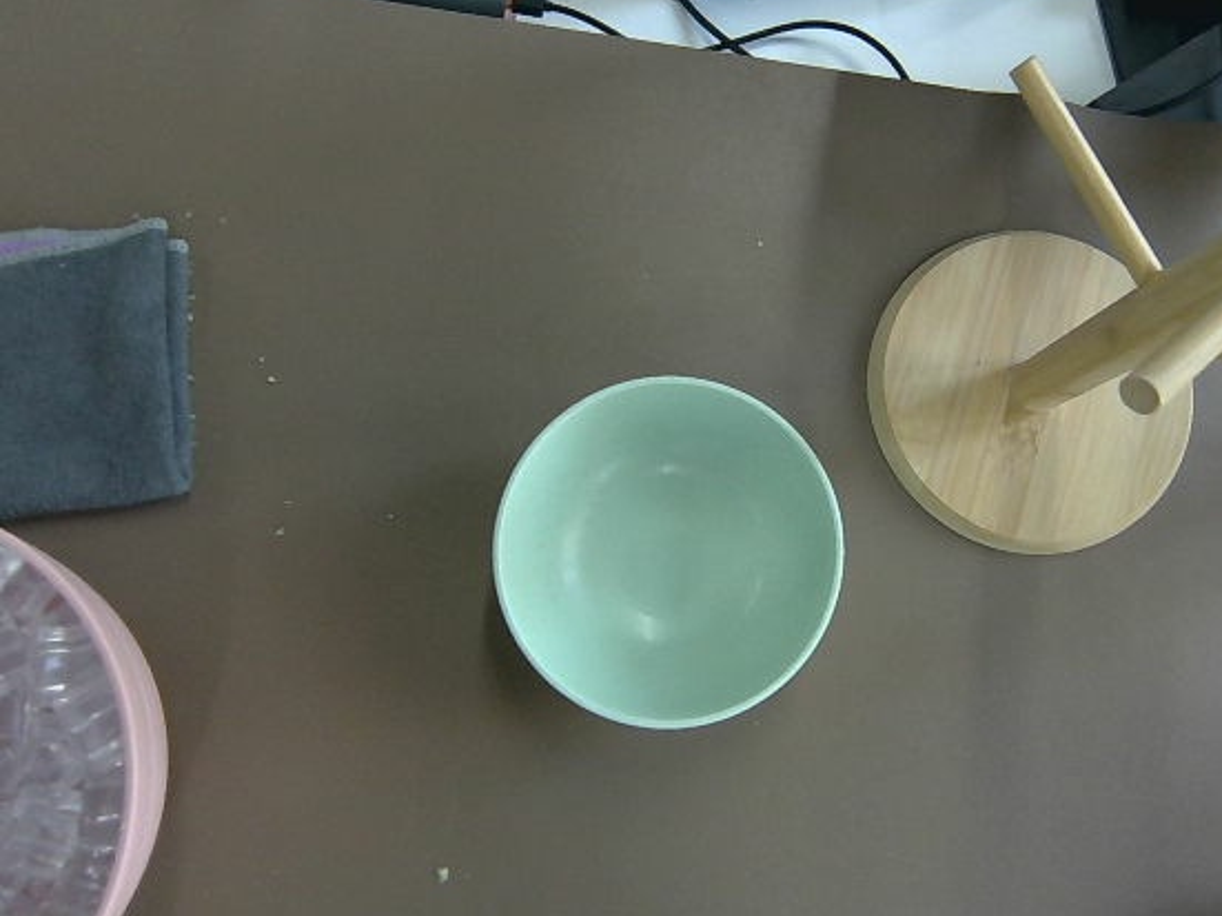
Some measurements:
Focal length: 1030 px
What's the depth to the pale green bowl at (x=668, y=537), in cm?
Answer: 43.8 centimetres
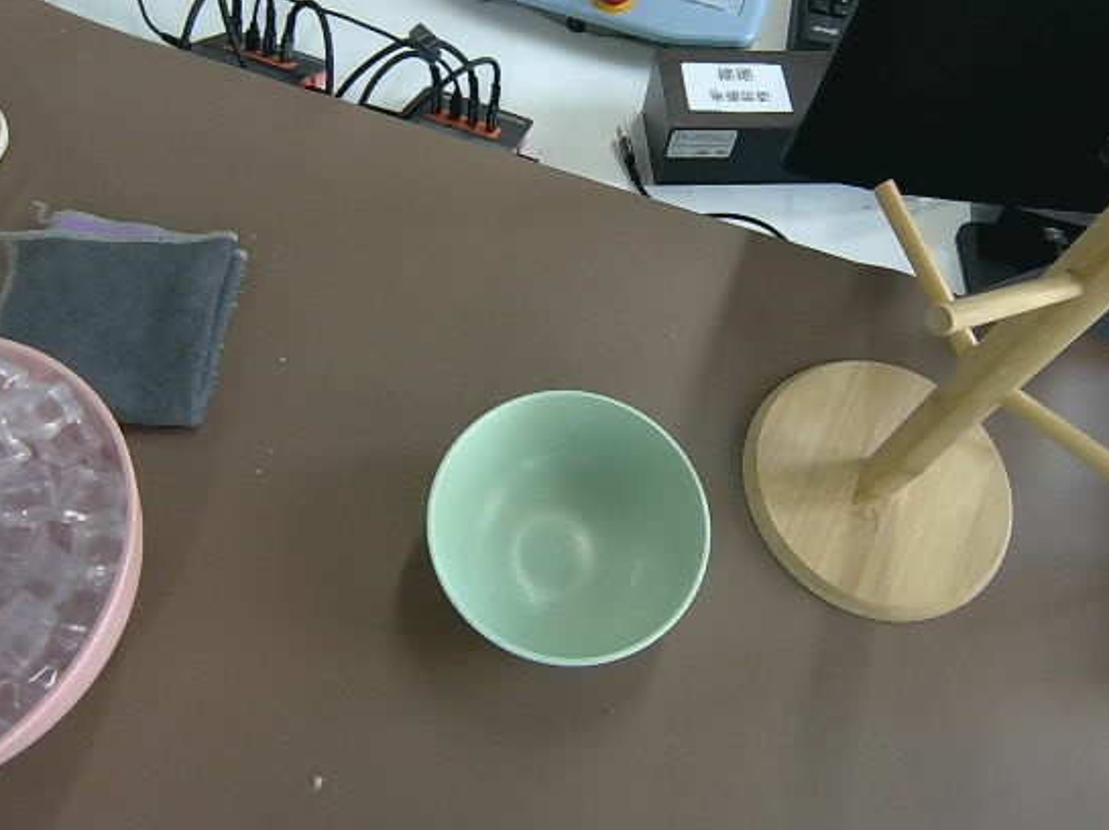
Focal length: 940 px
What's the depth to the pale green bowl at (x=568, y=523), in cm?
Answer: 48.9 centimetres
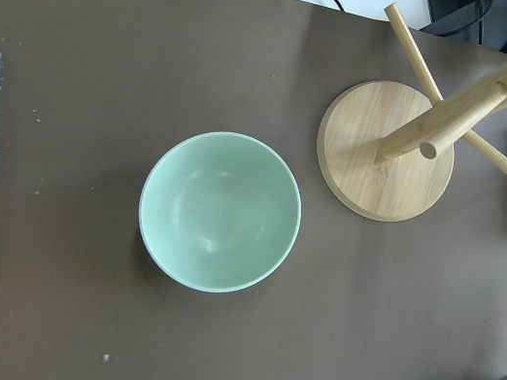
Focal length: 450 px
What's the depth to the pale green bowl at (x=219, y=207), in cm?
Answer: 42.2 centimetres
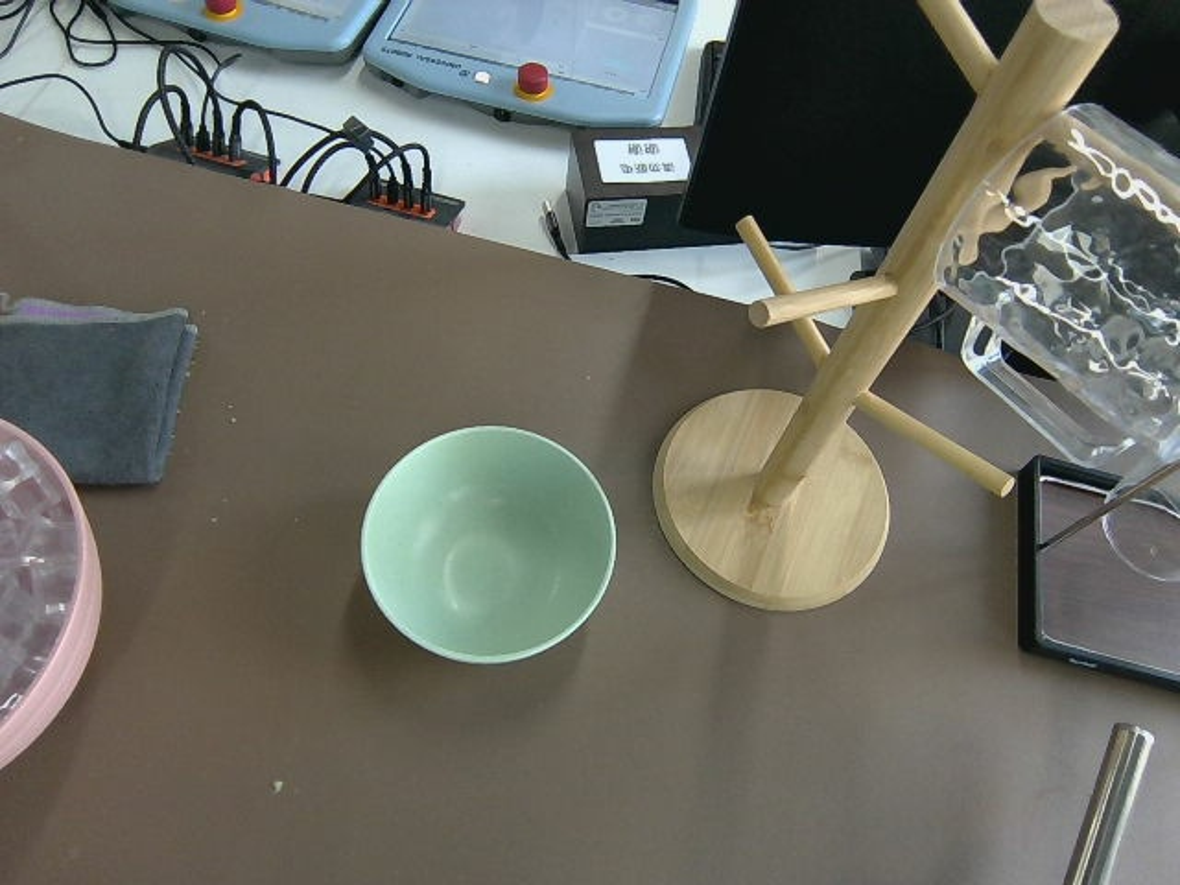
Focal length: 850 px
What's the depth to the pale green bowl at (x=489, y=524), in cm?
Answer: 50.0 centimetres
